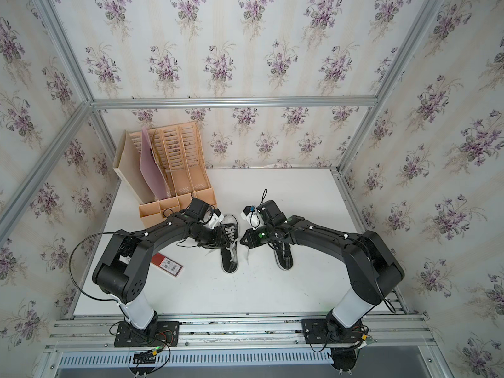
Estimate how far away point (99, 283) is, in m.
0.477
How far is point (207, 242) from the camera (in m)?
0.802
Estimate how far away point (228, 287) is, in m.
0.854
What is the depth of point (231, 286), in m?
0.853
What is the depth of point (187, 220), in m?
0.685
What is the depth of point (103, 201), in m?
1.087
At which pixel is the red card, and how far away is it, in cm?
(162, 261), 88.9 cm
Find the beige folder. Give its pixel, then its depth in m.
(126, 163), 0.877 m
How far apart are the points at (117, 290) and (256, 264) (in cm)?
56.2
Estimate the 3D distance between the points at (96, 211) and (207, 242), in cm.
57.0
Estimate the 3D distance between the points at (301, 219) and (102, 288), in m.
0.527
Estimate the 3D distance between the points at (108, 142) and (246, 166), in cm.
69.8
